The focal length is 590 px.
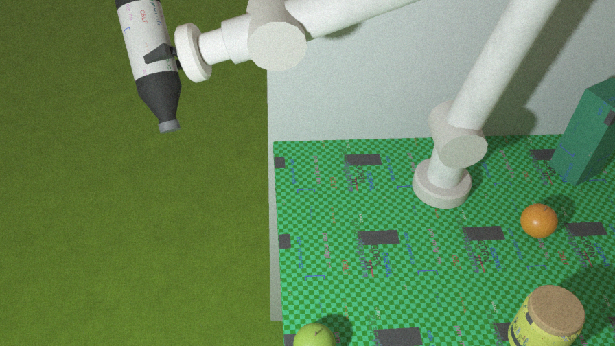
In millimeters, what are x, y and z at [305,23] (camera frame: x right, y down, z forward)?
(-2, -203, 799)

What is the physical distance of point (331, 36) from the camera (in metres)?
1.021

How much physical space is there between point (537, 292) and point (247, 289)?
1.101 meters

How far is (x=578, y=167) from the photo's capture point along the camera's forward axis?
1.117m

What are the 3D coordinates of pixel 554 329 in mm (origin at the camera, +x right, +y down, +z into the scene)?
(343, 218, 816)

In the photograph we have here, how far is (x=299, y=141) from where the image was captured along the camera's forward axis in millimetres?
1200

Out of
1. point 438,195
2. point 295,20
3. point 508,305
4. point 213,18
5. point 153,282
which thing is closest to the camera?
point 295,20

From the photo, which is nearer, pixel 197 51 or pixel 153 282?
pixel 197 51

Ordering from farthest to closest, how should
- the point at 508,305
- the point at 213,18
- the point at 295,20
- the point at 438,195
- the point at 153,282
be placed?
the point at 213,18, the point at 153,282, the point at 438,195, the point at 508,305, the point at 295,20

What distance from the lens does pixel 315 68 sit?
1070mm

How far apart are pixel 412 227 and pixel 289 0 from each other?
1.547 ft

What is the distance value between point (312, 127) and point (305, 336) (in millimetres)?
464

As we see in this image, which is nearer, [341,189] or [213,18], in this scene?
[341,189]

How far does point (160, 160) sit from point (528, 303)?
158.9 centimetres

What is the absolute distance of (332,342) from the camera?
0.852 meters

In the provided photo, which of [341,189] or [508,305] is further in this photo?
[341,189]

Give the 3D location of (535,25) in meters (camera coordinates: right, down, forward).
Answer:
(0.322, -0.209, 0.831)

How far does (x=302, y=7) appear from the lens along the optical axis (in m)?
0.796

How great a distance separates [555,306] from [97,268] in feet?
4.683

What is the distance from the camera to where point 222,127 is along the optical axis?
7.541ft

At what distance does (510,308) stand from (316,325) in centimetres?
32.9

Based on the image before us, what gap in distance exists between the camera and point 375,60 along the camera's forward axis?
1067 mm

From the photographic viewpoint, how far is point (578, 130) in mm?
1087
